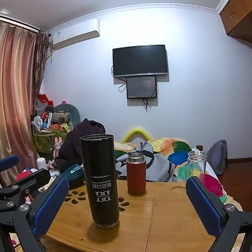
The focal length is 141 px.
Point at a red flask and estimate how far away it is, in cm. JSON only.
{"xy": [136, 173], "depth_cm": 40.1}
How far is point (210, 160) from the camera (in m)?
1.572
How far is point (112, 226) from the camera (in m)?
0.265
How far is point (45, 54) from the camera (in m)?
1.858
